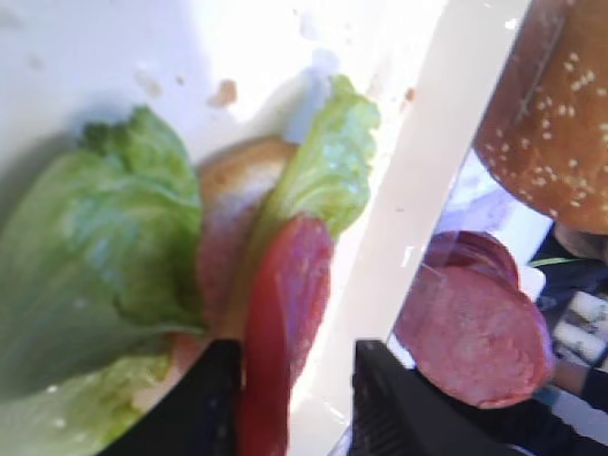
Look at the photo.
finger alignment to the tomato slice at <280, 347>	0.004 metres left, then 0.012 metres up
